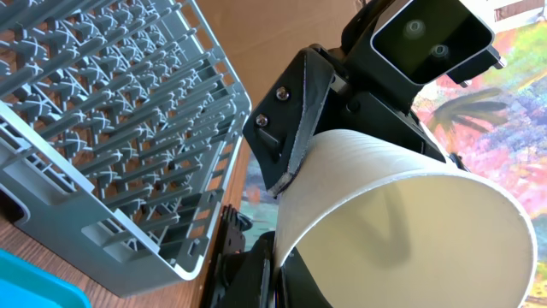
What depth does the camera see the surface at (426, 66) at? Answer in centimeters. Roughly is fine. Tell me briefly. Answer: Looking through the camera, the surface at (426, 66) is about 15 centimeters away.
What depth does the camera see the surface at (510, 240) at? Answer in centimeters. Roughly is fine. Tell me briefly. Answer: Looking through the camera, the surface at (510, 240) is about 9 centimeters away.
What depth does the camera see the surface at (242, 190) at? Answer in centimeters. Roughly is fine. Tell me briefly. Answer: Looking through the camera, the surface at (242, 190) is about 72 centimeters away.
What depth does the camera see the surface at (202, 223) at? Answer in centimeters. Roughly is fine. Tell me briefly. Answer: Looking through the camera, the surface at (202, 223) is about 38 centimeters away.
What depth does the camera see the surface at (232, 244) at? Answer in centimeters. Roughly is fine. Tell me briefly. Answer: Looking through the camera, the surface at (232, 244) is about 56 centimeters away.
